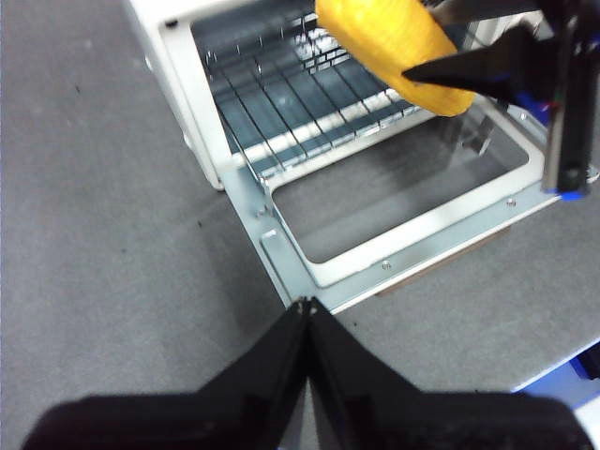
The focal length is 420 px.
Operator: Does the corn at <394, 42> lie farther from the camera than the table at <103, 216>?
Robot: nope
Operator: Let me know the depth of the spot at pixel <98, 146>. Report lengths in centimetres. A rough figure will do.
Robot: About 46cm from the camera.
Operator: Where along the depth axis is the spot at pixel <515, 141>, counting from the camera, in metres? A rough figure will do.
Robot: Approximately 0.43m.
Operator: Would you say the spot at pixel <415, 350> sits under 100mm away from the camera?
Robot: nope
